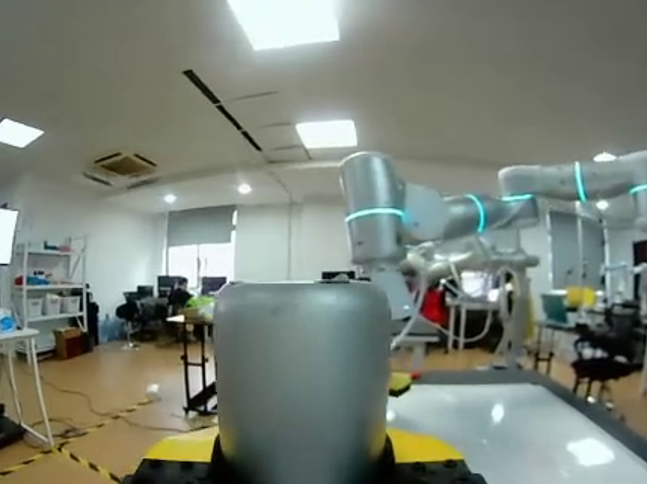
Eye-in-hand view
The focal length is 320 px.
Which is closer to the camera if you compare the surface at (207, 311) and the surface at (130, 127)?
the surface at (207, 311)

Roughly how much farther back than the surface at (131, 465) is the surface at (177, 365)? (in feet) Round it. Don't use digits.
seven feet

How much is the distance from the surface at (177, 365) to the surface at (131, 465)? (in feet) Round it. Don't use digits.
eight feet

